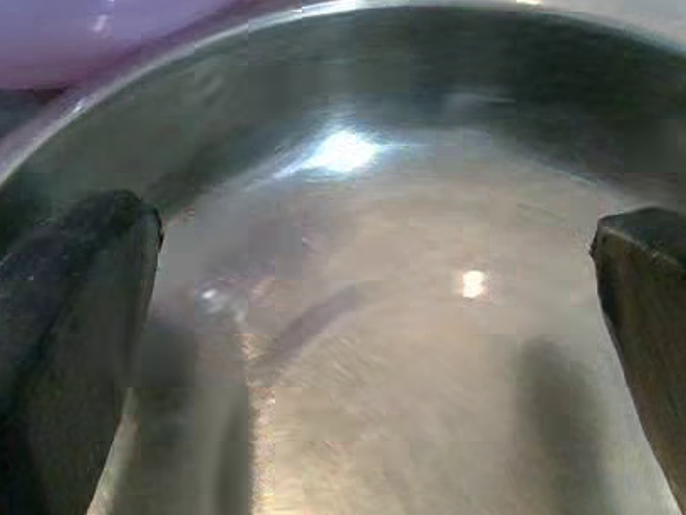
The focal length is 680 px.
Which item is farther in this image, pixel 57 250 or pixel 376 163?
pixel 376 163

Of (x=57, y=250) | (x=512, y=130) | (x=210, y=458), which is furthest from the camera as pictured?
(x=512, y=130)

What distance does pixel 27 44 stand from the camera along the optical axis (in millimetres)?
129

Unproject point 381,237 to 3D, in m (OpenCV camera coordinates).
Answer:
(0.007, -0.004, 0.133)

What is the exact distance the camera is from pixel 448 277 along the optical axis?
0.428 feet

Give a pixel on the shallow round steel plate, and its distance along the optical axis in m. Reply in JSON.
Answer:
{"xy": [438, 301], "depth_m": 0.128}

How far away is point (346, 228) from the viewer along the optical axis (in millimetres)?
133

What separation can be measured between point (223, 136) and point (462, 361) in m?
0.061

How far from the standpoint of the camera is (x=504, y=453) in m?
0.113

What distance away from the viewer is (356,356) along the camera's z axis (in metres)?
0.122

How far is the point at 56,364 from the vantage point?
0.065m

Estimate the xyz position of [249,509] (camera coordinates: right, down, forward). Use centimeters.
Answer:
(-1.5, 3.9, 10.8)

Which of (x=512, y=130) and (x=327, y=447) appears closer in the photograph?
(x=327, y=447)

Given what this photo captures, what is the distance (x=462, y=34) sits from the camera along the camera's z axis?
0.420 ft

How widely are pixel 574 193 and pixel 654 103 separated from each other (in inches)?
0.88

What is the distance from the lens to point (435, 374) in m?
0.120

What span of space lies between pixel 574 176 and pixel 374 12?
5.1 centimetres

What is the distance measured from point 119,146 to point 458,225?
0.216 feet
